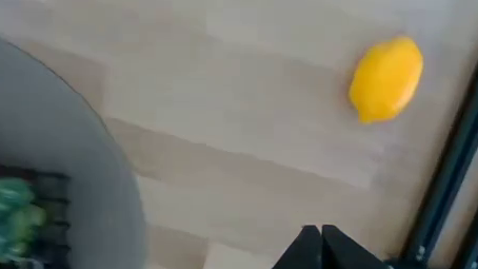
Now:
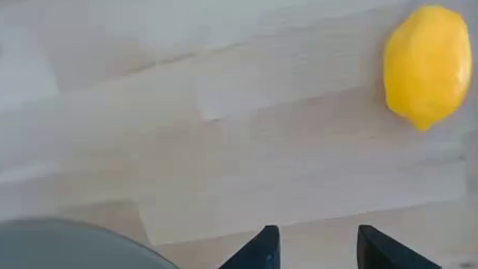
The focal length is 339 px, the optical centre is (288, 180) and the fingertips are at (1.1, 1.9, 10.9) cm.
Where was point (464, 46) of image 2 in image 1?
[414, 77]
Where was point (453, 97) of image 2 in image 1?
[394, 107]
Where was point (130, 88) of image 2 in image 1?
out of view
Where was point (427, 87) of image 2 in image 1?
[380, 92]
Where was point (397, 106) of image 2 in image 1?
[355, 95]
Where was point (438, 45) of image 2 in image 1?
[398, 67]
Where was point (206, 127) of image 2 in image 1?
[202, 38]
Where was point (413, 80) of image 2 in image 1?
[373, 83]
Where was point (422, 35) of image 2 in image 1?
[391, 56]
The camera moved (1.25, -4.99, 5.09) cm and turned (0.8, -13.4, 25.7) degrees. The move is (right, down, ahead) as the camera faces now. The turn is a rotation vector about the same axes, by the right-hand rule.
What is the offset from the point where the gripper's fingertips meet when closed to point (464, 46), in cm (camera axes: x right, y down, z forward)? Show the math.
Match in image 1: (414, 77)
Lens distortion: small
Without the rotation = (414, 77) rotated by (-0.8, 13.4, -25.7) degrees = (445, 4)
Parallax in y = 4 - 46 = -42 px
Pixels from centre = 4 - 180 = -176 px
Depth = (focal length · move down - pixels from centre · move ahead) / parallax = (339 · (-4.99) - (-176) · 5.09) / (-42) = (-1691.61 - (-895.84)) / (-42) = -795.77 / (-42) = 18.9 cm
Right of the camera ≈ 10.0 cm
Down from the camera ≈ -7.5 cm
Offset = (right, down, depth) - fingertips = (10.0, -7.5, 18.9) - (1.1, 1.9, 10.9) = (8.9, -9.4, 8.0) cm
If I closed now, would that point be between the fingertips? no
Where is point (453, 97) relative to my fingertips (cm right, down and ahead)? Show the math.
Match in image 1: (394, 107)
Lens distortion: small
Without the rotation = (394, 107) rotated by (-0.8, 13.4, -25.7) degrees = (439, 44)
Parallax in y = 44 - 97 = -53 px
Pixels from centre = 44 - 180 = -136 px
Depth = (focal length · move down - pixels from centre · move ahead) / parallax = (339 · (-4.99) - (-136) · 5.09) / (-53) = (-1691.61 - (-692.24)) / (-53) = -999.37 / (-53) = 18.9 cm
Right of the camera = (x - centre x) · depth / focal length = (453 - 288) · 18.9 / 339 = 9.2 cm
Down from the camera = (y - centre y) · depth / focal length = (97 - 180) · 18.9 / 339 = -4.6 cm
Offset = (right, down, depth) - fingertips = (9.2, -4.6, 18.9) - (1.1, 1.9, 10.9) = (8.1, -6.5, 8.0) cm
If I closed now, would that point be between the fingertips? no
